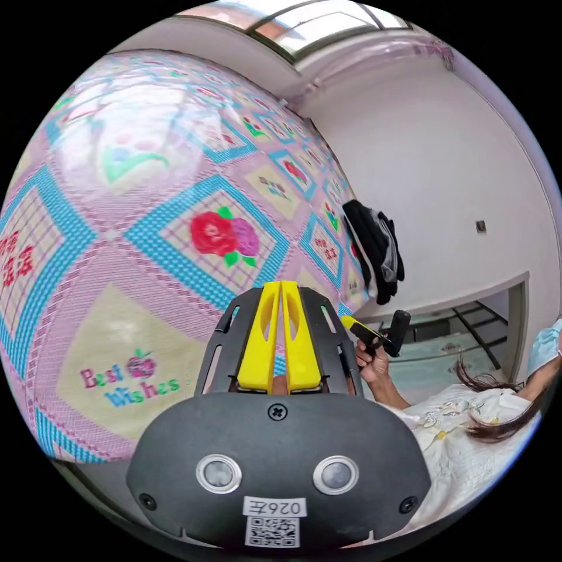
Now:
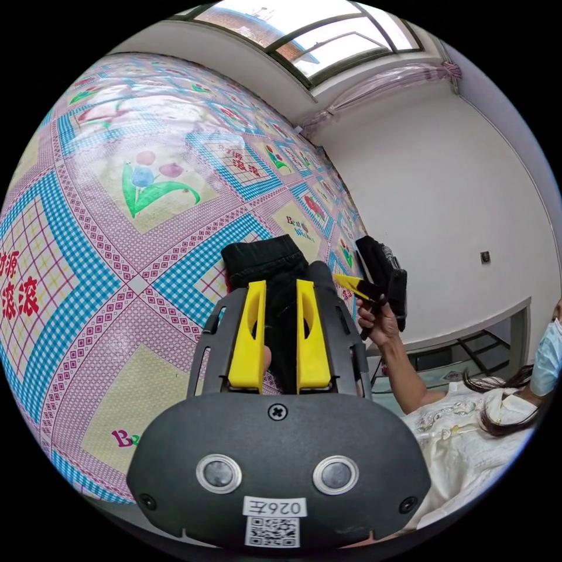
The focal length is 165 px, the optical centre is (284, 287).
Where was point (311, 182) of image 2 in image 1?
[293, 150]
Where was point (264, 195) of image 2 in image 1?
[236, 158]
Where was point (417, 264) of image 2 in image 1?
[410, 232]
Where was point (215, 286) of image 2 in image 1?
[179, 233]
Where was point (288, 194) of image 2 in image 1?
[264, 158]
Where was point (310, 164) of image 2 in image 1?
[294, 133]
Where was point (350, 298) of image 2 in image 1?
[335, 258]
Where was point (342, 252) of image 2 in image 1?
[326, 214]
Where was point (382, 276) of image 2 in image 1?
[372, 241]
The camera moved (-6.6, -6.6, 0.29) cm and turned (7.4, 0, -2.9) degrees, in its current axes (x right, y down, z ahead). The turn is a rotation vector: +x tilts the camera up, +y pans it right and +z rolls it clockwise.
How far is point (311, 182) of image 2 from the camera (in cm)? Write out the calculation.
Same point in image 1: (293, 150)
Lens distortion: too large to triangulate
Depth ≈ 82.7 cm
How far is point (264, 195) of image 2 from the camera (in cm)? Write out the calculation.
Same point in image 1: (236, 158)
Lens distortion: too large to triangulate
Depth ≈ 43.5 cm
